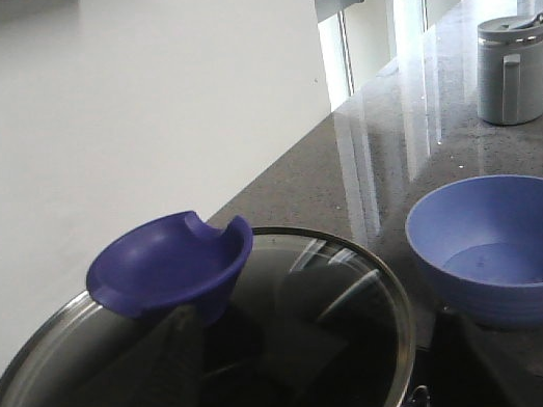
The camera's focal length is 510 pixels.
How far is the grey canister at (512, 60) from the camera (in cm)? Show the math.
Physical span ≈ 14.1 cm
Edges: (512, 16), (512, 124)
Span in pixels = 124 - 16 = 108 px
Distance from the camera = focal length × physical span / span in pixels = 510 × 14.1 / 108 = 66.6 cm
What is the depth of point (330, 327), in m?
0.201
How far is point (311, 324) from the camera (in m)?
0.203
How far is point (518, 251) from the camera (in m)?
0.443
